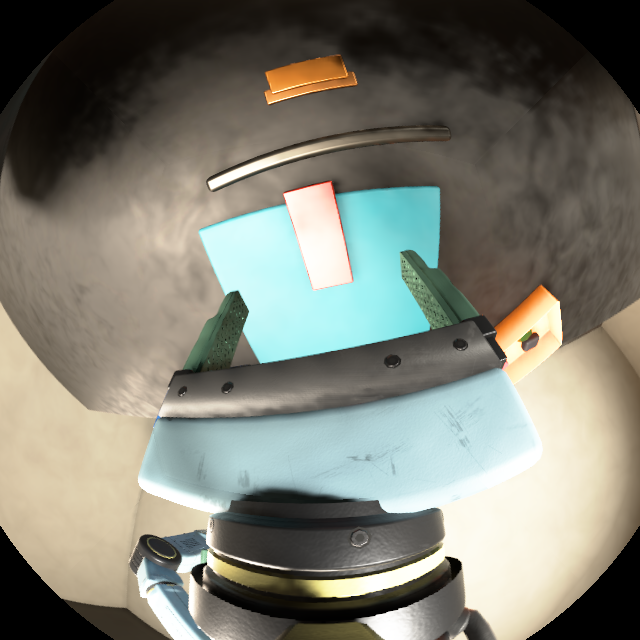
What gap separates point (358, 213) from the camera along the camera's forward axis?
0.221 metres

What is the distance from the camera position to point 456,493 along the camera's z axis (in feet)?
0.097

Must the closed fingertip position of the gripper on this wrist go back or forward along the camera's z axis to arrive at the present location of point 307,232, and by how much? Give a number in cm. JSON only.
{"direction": "forward", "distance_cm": 7.6}

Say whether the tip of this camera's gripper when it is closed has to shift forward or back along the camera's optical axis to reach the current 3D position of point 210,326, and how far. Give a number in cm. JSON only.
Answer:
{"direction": "back", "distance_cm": 2.9}

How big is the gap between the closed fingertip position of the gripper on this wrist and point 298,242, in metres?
0.104

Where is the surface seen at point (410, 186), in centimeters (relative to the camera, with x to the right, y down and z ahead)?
(9.7, -14.2, 20.3)

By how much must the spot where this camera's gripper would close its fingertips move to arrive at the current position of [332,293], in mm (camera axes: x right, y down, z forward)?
(16, -8, 134)

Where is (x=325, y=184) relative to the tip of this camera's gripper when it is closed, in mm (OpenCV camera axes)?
(6, -106, 44)

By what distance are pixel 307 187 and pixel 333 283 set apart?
0.373 ft

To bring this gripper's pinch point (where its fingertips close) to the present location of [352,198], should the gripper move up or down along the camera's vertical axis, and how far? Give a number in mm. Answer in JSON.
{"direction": "up", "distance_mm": 99}

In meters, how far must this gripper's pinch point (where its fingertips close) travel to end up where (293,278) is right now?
0.126

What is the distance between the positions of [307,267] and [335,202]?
0.260 ft

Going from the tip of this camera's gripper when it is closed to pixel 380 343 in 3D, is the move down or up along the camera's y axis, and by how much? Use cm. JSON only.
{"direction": "down", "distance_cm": 3.2}

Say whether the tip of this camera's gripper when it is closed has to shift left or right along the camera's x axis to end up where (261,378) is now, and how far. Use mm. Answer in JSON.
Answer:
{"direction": "left", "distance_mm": 17}

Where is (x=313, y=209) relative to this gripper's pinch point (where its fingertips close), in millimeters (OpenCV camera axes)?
(-6, -85, 61)

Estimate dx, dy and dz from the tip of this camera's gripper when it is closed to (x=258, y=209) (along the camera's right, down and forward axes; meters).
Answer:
(-0.066, -0.095, 0.073)

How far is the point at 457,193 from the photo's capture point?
0.205m

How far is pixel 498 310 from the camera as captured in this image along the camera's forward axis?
313mm

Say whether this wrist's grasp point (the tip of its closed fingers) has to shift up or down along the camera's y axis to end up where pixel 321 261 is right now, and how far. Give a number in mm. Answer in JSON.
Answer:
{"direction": "up", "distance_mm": 40}

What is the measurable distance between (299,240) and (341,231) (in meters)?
0.045
